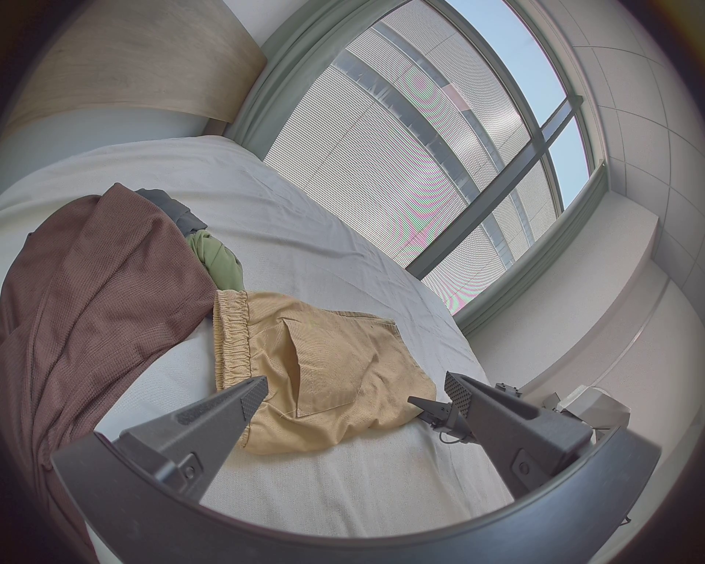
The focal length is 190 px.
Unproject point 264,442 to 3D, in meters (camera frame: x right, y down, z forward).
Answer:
(-0.082, 0.150, 0.135)

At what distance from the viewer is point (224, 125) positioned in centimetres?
68.8

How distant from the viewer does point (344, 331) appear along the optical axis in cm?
34.9

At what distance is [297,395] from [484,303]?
6.434 feet

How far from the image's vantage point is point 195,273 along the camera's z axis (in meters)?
0.186

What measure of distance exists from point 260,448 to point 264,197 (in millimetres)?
647

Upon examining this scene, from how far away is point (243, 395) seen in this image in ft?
0.219

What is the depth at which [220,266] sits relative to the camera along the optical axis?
0.728 feet

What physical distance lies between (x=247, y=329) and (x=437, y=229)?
151.2cm

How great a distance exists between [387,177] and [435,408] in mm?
1230

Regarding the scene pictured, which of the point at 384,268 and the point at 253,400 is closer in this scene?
the point at 253,400

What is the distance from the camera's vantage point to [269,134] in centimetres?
80.4

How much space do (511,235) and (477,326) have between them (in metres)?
0.975

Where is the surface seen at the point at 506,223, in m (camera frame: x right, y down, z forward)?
(1.304, -0.505, 1.301)

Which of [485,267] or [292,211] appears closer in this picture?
[292,211]

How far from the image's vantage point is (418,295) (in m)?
1.075

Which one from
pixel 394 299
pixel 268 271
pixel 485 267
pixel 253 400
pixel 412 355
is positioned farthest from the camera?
pixel 485 267

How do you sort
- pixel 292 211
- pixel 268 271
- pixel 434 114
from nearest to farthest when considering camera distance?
pixel 268 271
pixel 292 211
pixel 434 114

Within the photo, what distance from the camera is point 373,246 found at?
3.819 feet

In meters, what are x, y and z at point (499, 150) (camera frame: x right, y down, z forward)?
(1.118, -1.007, 1.035)

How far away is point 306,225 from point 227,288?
1.574 ft

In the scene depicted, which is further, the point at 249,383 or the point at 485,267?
the point at 485,267

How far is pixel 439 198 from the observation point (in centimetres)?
124.2
